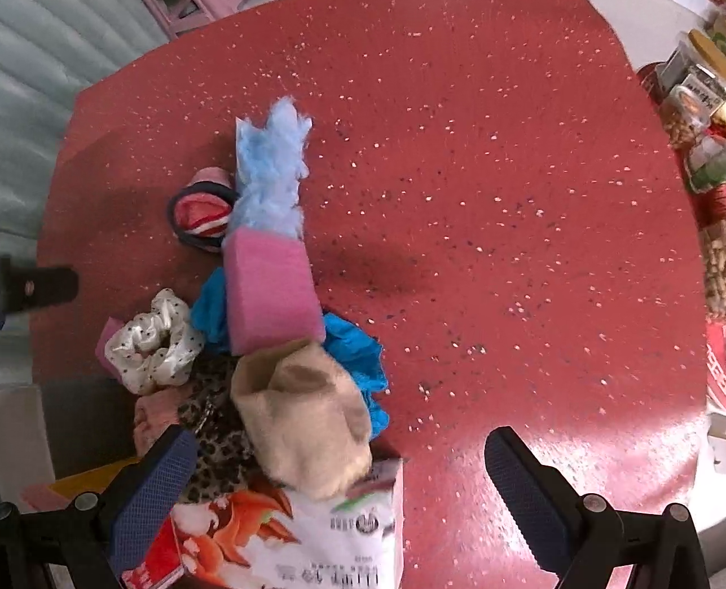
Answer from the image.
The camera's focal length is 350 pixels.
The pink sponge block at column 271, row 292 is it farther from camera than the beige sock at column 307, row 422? yep
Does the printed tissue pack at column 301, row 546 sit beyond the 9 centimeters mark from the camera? yep
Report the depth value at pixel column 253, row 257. Somewhere near 17.7 centimeters.
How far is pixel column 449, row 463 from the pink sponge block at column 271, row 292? Approximately 16.4 centimeters.
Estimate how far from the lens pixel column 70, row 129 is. Its depth is about 34.7 centimeters.
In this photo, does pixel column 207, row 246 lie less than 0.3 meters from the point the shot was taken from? yep
